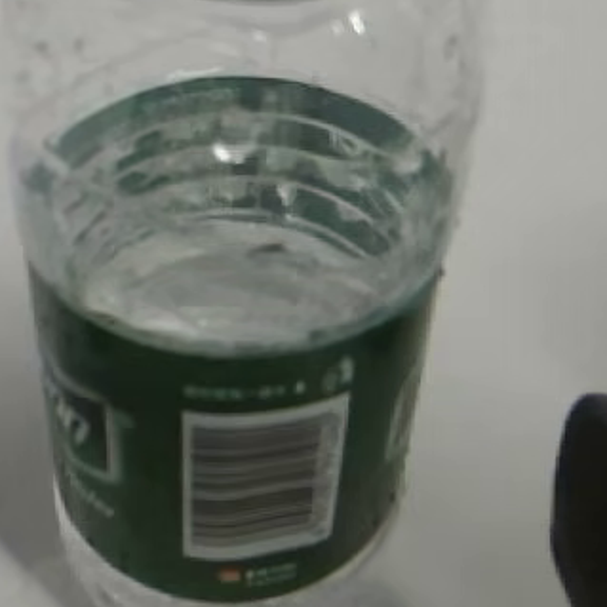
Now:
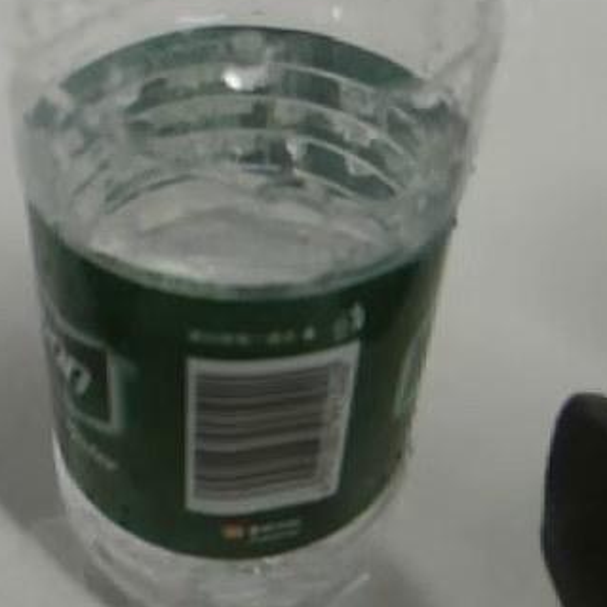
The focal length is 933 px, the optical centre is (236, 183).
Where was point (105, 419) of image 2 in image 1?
[103, 468]
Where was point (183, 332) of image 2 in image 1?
[178, 387]
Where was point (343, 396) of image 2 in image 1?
[335, 445]
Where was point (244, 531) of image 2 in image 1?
[241, 576]
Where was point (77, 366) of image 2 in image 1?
[75, 416]
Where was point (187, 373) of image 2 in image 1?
[182, 427]
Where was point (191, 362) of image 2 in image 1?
[186, 416]
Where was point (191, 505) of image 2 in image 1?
[188, 551]
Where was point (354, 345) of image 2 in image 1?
[344, 396]
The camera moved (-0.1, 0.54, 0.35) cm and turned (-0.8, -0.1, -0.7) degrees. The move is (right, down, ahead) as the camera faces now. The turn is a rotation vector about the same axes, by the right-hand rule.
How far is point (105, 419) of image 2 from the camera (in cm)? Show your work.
Match in image 1: (103, 468)
Lens distortion: small
Corrected for the turn = (103, 468) rotated by (0.8, 0.1, 0.7) degrees = (102, 452)
Disparity in y = 452 - 419 = 33 px
Pixels from centre = 452 - 183 = 269 px
Depth = (focal length · move down - pixels from centre · move ahead) / disparity = (933 · 0.54 - 269 · 0.35) / 33 = (503.82 - 94.15) / 33 = 409.67 / 33 = 12.4 cm
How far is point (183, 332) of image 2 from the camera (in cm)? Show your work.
Match in image 1: (178, 387)
Lens distortion: small
Corrected for the turn = (178, 387) rotated by (0.8, 0.1, 0.7) degrees = (177, 373)
Disparity in y = 373 - 332 = 41 px
Pixels from centre = 373 - 183 = 190 px
Depth = (focal length · move down - pixels from centre · move ahead) / disparity = (933 · 0.54 - 190 · 0.35) / 41 = (503.82 - 66.5) / 41 = 437.32 / 41 = 10.7 cm
